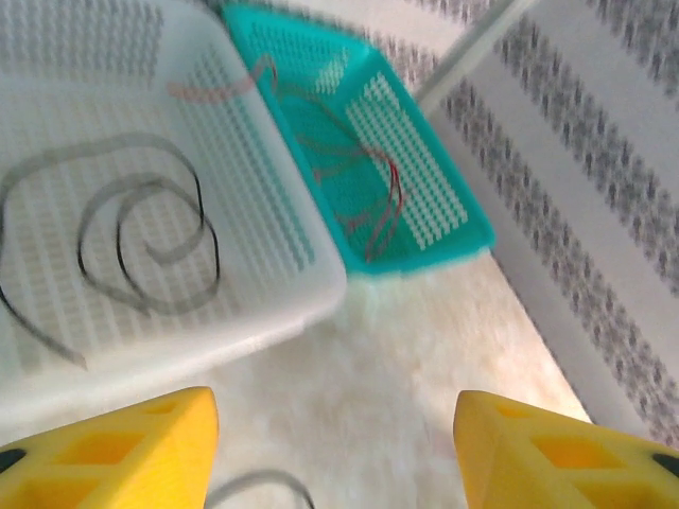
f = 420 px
Input: What advance is still needed to bring the fingertips level with the white basket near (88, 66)? Use a full sentence.
Output: The approach-axis offset between the TCP and the white basket is 14.6 in.
Input: camera image wise should i go up or down to be aiming at the white basket
Use a full sentence.
Output: In the wrist camera image, pointing straight at the white basket requires the gripper to move up.
Input: Left or right of the gripper: the white basket? Use a full sentence.
Output: From the hand's current position, the white basket is to the left.
